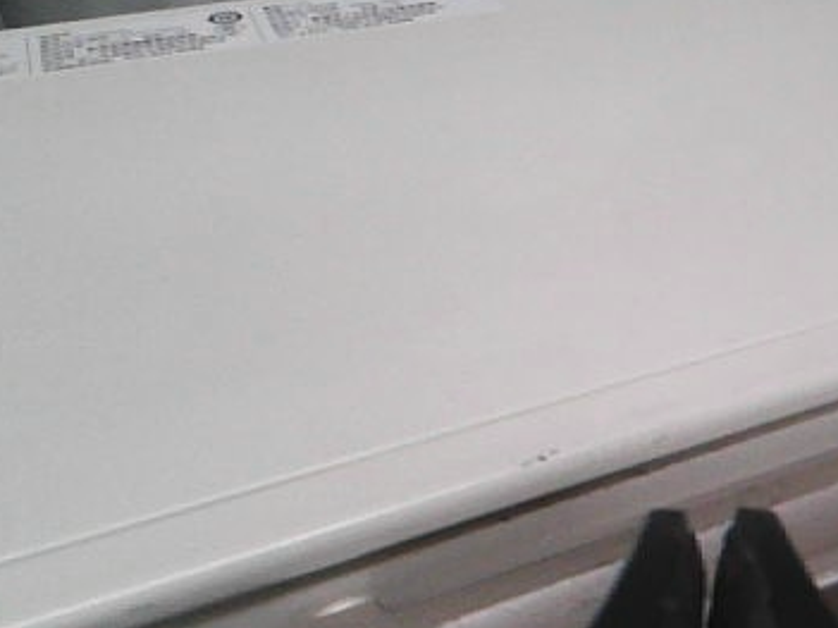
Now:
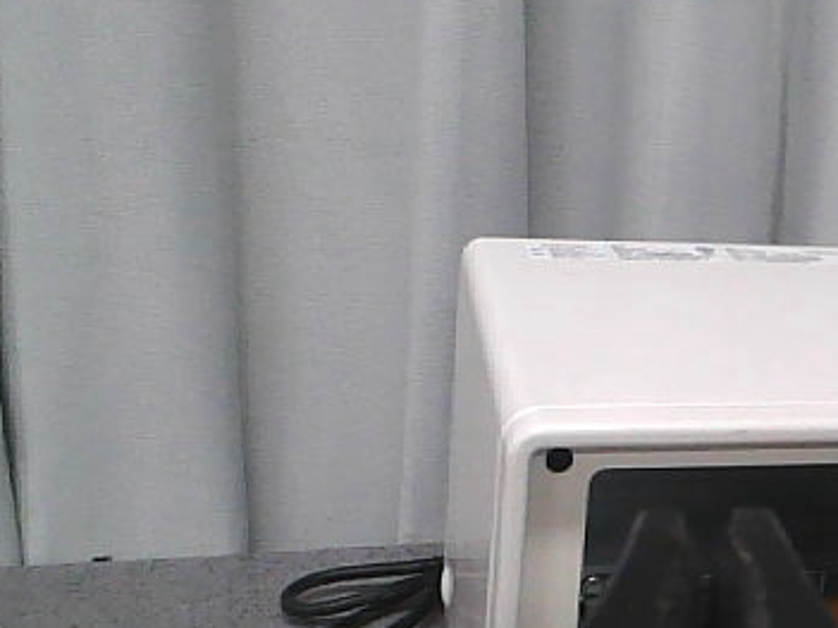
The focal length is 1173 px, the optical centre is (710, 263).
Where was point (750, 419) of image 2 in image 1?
[173, 560]
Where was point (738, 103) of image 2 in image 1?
out of view
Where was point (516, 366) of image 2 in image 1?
out of view
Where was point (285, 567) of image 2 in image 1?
out of view
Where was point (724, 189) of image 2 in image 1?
out of view
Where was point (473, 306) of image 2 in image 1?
out of view
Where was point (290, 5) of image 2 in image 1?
out of view
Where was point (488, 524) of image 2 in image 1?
out of view
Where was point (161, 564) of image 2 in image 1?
out of view
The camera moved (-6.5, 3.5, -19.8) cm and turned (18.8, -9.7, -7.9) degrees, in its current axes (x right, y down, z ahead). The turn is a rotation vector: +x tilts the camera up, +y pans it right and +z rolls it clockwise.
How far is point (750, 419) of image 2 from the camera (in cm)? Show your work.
In image 1: (173, 560)
Lens distortion: small
With the camera's turn undone = (173, 560) rotated by (-18.8, 9.7, 7.9) degrees = (279, 911)
Parallax in y = 911 - 419 = 492 px
Pixels from centre = 911 - 263 = 648 px
Depth = (focal length * move down - pixels from centre * move ahead) / parallax = (1173 * 3.5 - 648 * (-19.8)) / 492 = (4105.5 - (-12830.4)) / 492 = 16935.9 / 492 = 34.4 cm
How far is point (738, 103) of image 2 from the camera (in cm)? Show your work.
In image 1: out of view, so can't triangulate
Depth by eye ≈ 66.8 cm
